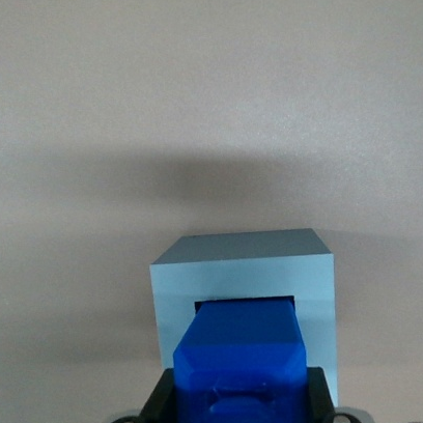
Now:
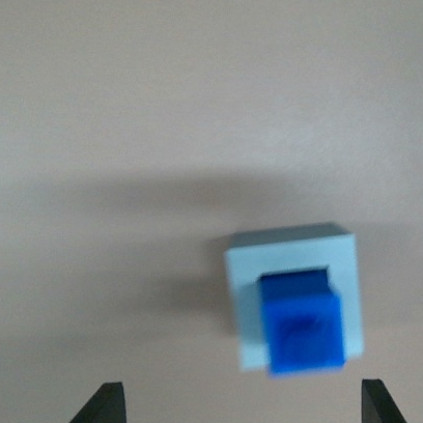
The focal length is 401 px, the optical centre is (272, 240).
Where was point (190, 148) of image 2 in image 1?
[134, 119]
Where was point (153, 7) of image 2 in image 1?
out of view
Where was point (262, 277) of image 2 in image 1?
[201, 304]
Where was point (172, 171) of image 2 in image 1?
[109, 147]
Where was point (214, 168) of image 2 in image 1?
[163, 147]
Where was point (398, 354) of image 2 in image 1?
[383, 399]
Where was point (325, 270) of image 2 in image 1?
[290, 299]
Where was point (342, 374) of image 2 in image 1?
hidden
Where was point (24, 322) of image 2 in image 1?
out of view
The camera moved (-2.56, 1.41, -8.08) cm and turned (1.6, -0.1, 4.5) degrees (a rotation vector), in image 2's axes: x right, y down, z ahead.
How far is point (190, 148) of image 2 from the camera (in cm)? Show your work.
Same point in image 1: (134, 119)
Lens distortion: small
Without the rotation = (134, 119) rotated by (-1.6, 0.1, -4.5) degrees = (127, 142)
Shift in x = 127 - 190 = -63 px
Pixels from centre = 127 - 272 = -145 px
Depth = (focal length * move right - pixels from centre * move ahead) / shift = (401 * (-2.56) - (-145) * (-8.08)) / (-63) = (-1026.56 - 1171.6) / (-63) = -2198.16 / (-63) = 34.9 cm
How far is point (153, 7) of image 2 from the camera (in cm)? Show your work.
Same point in image 1: out of view, so can't triangulate
Depth by eye ~ 32.8 cm
